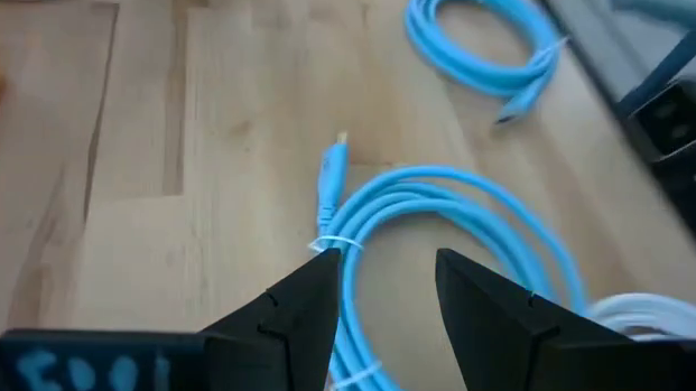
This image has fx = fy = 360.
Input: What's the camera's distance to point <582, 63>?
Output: 32.1 centimeters
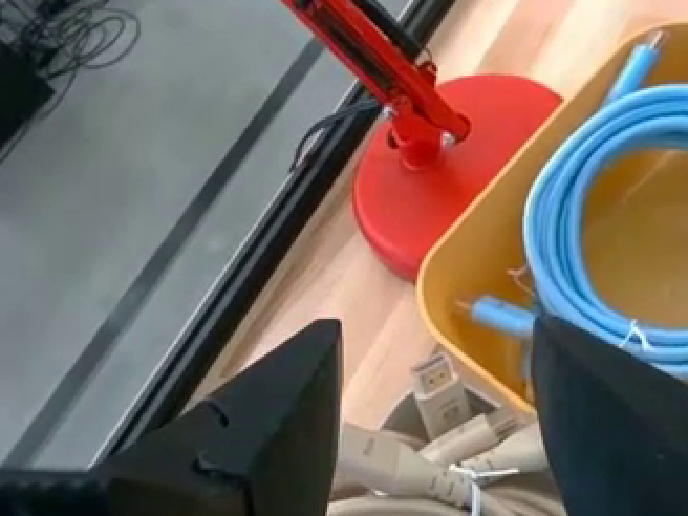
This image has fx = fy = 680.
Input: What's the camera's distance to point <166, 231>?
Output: 186.4 centimeters
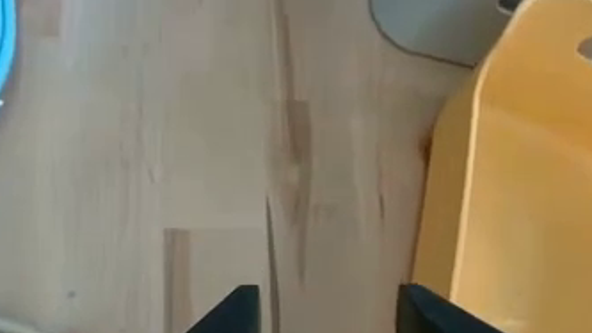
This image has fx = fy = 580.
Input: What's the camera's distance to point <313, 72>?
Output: 28.2 centimeters
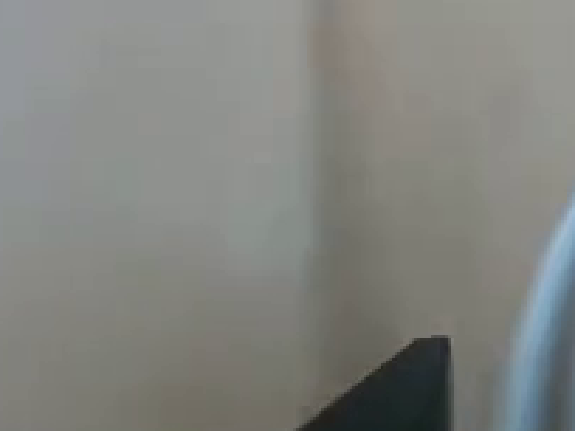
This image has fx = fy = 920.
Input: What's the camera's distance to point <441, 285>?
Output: 13.1 centimeters
